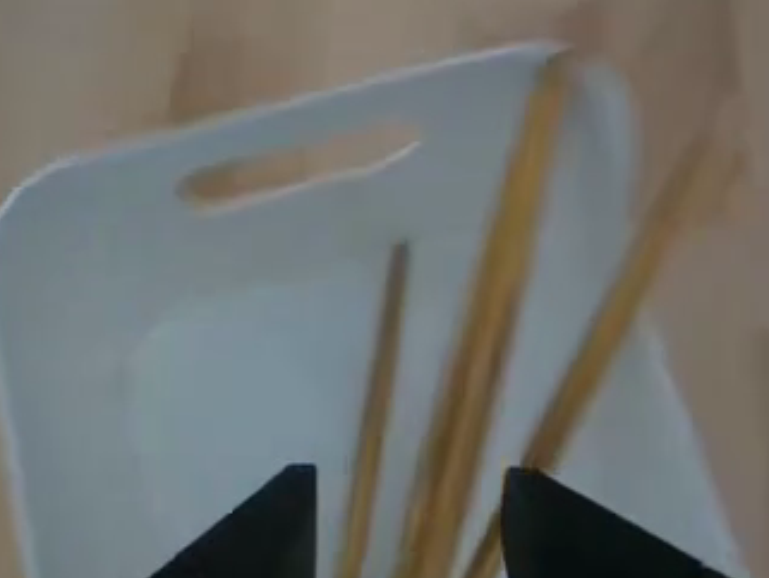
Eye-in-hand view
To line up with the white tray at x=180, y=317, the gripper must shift left.
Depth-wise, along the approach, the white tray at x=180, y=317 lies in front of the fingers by 0.13 meters.
